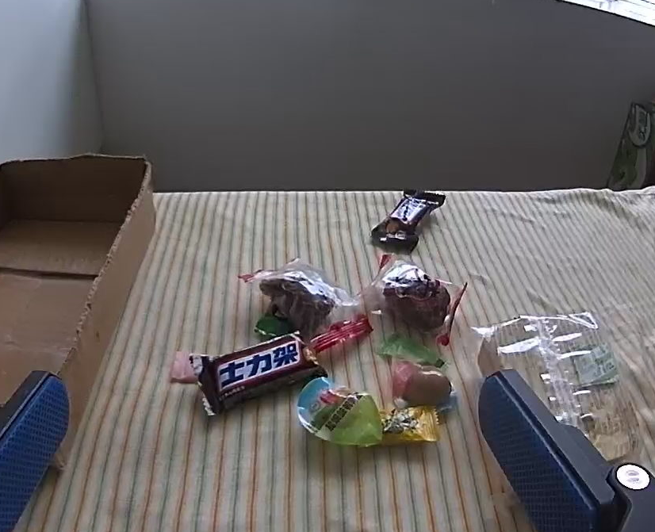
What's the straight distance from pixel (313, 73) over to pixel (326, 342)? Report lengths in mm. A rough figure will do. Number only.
624
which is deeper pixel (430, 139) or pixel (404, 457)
pixel (430, 139)
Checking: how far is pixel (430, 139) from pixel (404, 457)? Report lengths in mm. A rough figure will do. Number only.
753
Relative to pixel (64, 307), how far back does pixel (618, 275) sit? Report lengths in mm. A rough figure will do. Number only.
82
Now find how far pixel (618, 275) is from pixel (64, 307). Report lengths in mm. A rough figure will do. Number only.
480
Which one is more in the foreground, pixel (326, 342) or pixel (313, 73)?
pixel (326, 342)
